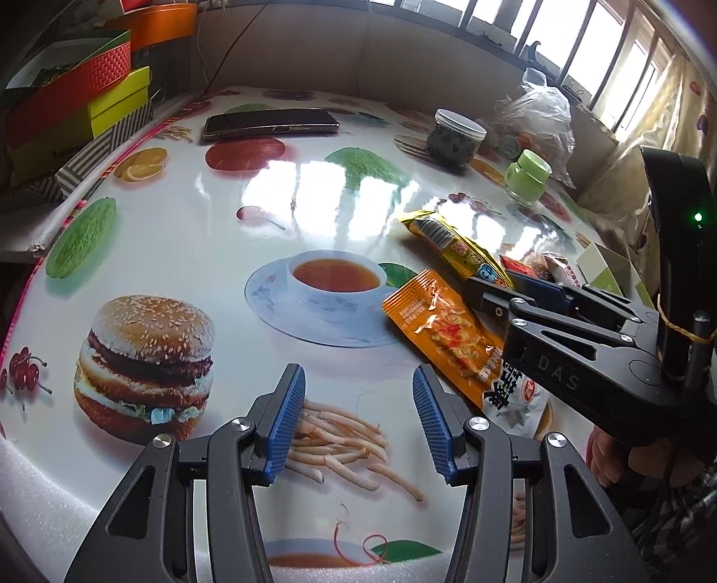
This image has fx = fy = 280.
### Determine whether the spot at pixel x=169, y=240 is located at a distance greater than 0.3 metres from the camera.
No

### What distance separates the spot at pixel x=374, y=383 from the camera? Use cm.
Around 13.4 centimetres

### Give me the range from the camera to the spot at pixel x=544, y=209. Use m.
Around 0.321 metres

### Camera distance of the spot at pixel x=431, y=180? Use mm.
Around 265 millimetres

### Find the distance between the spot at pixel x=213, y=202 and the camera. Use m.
Around 0.180 metres

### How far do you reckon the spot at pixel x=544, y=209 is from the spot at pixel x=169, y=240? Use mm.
Around 447 millimetres

